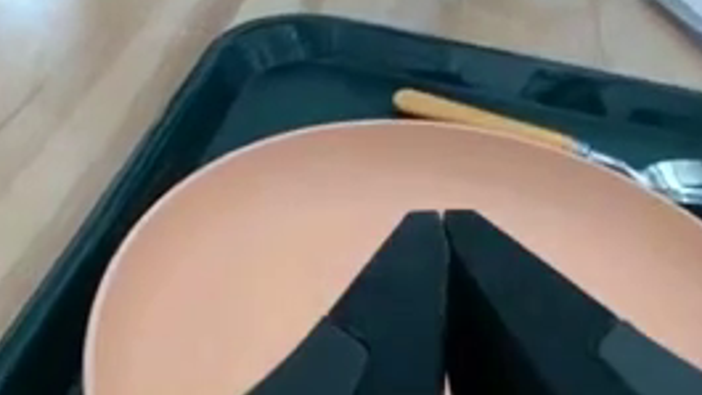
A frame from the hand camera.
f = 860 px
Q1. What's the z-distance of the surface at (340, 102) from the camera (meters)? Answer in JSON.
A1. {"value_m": 0.451}

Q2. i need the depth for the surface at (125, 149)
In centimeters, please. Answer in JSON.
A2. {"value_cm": 39.2}

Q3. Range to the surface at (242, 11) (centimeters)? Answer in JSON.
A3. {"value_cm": 51.8}

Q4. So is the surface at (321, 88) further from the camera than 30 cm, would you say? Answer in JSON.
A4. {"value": true}

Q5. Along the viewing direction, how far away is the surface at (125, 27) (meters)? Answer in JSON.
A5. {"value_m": 0.483}

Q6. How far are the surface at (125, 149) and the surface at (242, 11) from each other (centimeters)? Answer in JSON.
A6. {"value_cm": 15.9}

